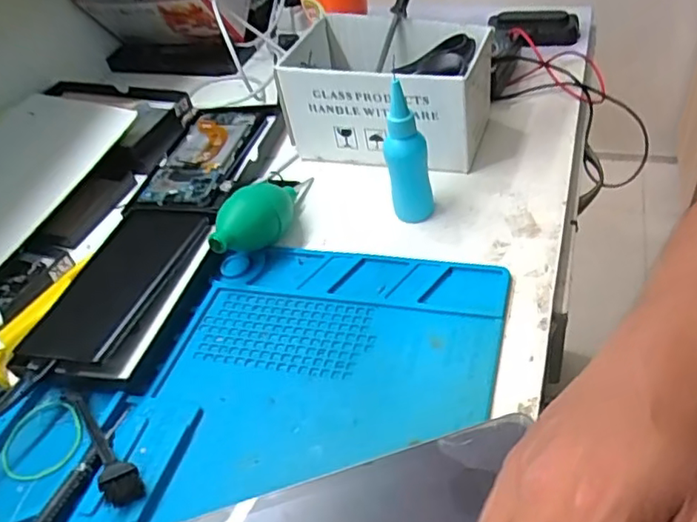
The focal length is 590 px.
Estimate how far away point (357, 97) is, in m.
0.511
